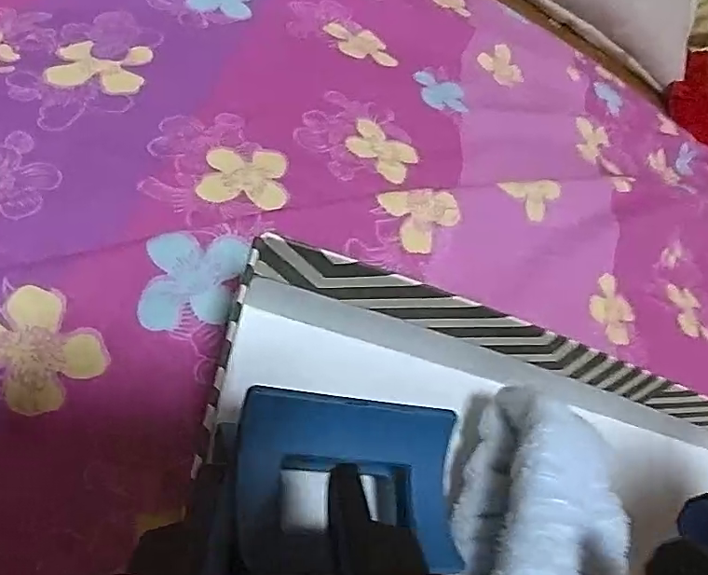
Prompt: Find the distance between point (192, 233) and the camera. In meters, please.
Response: 0.19 m

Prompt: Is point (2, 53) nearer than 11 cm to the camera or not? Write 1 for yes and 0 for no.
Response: 0

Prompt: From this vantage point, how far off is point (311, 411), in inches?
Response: 6 in

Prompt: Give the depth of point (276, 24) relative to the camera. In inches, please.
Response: 12 in

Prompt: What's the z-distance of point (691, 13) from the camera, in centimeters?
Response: 68 cm

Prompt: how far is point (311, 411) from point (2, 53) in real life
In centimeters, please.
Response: 21 cm

